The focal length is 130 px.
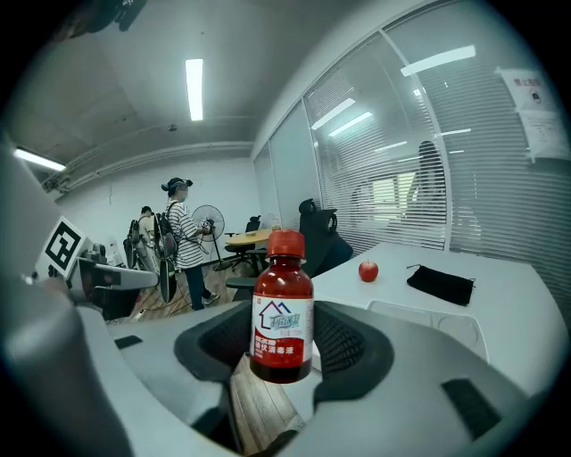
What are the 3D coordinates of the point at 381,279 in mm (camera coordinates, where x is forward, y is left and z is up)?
(454, -375, -191)

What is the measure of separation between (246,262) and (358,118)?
286.0 centimetres

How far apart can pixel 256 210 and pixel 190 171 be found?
5.722 feet

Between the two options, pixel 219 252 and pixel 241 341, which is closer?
pixel 241 341

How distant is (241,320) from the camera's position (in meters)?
0.08

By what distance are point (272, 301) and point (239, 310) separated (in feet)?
0.07

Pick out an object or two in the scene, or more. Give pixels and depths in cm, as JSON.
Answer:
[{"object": "bottle", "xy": [283, 321], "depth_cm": 7.3}]

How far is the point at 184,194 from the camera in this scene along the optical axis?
47.90 inches

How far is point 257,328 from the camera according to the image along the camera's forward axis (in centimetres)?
7.6

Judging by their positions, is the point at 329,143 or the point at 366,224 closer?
the point at 366,224

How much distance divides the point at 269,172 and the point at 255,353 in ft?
8.41

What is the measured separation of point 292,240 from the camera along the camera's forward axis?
98 mm

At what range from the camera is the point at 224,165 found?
2756 mm

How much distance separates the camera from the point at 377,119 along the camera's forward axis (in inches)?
26.33

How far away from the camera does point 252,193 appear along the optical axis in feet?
10.14

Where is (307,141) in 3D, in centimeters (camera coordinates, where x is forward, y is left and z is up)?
(135.0, -23.4, 102.0)

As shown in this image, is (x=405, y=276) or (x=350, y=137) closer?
(x=405, y=276)

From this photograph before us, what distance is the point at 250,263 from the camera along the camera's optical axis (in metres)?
2.62
